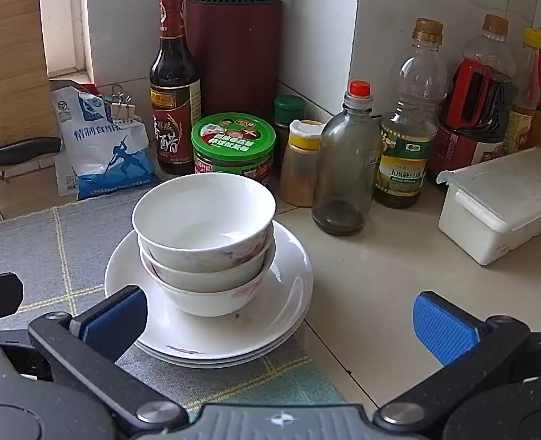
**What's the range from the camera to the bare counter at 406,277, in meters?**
0.428 meters.

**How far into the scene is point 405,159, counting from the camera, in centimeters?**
48.0 centimeters.

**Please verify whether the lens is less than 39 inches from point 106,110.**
Yep.

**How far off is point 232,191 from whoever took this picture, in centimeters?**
36.0 centimeters.

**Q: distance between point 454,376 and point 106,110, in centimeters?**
54.4 centimeters.

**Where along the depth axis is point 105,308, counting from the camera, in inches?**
4.3 inches.

